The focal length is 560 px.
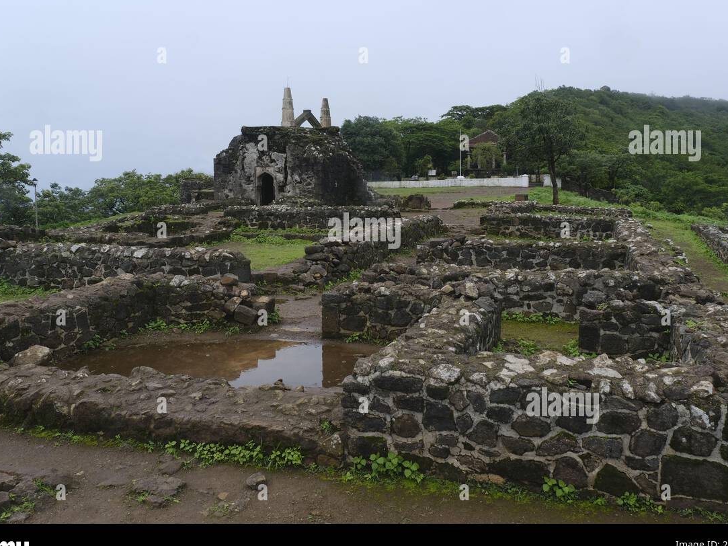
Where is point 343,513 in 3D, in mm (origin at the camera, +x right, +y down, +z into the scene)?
(-147, 1747, 4121)

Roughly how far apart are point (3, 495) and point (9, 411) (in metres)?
1.90

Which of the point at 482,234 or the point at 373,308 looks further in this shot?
the point at 482,234

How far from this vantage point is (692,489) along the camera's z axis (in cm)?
397

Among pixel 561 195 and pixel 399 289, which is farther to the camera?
pixel 561 195

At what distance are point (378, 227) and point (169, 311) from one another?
888 centimetres

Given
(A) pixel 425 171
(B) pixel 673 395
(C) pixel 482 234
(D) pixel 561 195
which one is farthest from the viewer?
(A) pixel 425 171

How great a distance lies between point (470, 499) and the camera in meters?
4.28

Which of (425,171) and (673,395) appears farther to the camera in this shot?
(425,171)

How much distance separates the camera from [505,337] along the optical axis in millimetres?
8433

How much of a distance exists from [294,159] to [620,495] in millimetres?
29057

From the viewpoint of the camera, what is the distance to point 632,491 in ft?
13.4

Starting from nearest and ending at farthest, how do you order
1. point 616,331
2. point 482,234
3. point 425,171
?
point 616,331 → point 482,234 → point 425,171

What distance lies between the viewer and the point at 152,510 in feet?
13.8

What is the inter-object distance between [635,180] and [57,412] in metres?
57.7

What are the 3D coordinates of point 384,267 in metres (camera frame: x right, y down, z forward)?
(0.36, -0.11, 10.11)

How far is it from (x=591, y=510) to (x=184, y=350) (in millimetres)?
6191

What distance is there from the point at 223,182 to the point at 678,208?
37684mm

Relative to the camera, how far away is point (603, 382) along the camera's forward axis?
13.7 ft

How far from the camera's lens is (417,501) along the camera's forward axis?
167 inches

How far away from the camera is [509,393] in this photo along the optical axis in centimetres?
431

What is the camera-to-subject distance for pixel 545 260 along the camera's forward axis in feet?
44.3

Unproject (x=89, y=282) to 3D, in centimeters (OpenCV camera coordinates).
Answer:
(-573, 19, 1175)
